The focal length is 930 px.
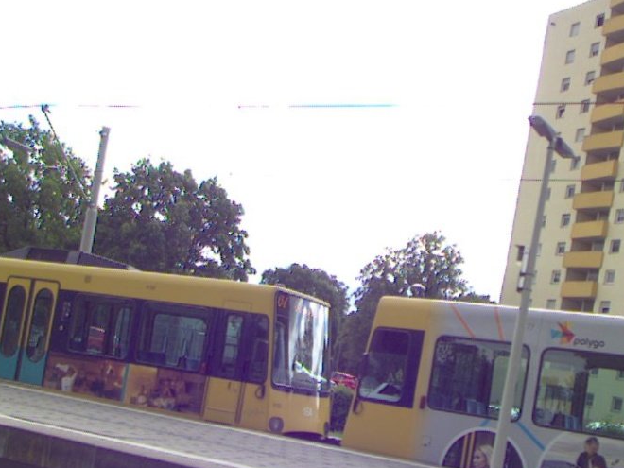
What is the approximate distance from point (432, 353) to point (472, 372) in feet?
8.07

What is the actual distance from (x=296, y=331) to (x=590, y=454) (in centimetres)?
718

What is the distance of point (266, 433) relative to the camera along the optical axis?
1546 cm

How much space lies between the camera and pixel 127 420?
13731mm

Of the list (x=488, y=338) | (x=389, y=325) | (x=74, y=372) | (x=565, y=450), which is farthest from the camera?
(x=74, y=372)

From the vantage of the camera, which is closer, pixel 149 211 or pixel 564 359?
pixel 564 359

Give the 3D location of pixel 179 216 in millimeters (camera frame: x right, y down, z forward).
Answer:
(-9415, -1125, 66546)

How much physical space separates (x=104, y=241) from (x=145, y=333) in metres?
53.1

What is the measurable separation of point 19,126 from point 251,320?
6015 cm

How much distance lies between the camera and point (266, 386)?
52.2 ft

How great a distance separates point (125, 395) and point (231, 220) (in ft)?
177

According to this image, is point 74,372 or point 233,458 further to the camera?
point 74,372

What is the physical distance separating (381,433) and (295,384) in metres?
2.42

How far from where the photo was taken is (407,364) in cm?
1461

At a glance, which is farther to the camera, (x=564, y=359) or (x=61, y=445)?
(x=564, y=359)

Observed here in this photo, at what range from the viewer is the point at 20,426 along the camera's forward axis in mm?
9688

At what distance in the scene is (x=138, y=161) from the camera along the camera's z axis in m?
69.9

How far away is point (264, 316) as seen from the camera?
16253mm

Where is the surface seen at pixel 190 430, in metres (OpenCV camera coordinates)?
(-1.79, 2.78, 13.45)

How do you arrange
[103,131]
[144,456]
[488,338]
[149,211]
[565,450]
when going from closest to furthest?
[144,456], [565,450], [488,338], [103,131], [149,211]

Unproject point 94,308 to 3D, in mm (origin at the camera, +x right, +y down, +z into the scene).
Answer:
(-4966, 1646, 21141)

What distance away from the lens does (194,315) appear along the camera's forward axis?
19.7 meters

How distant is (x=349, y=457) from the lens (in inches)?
506
